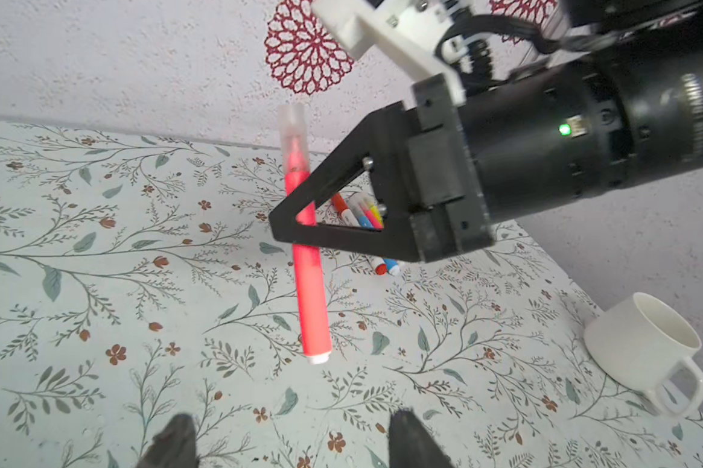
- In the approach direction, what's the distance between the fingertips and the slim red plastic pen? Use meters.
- Roughly 0.121 m
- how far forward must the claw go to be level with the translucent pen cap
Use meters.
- Roughly 0.155 m
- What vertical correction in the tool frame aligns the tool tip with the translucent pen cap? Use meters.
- Up by 0.009 m
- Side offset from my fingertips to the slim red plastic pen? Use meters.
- Right by 0.008 m
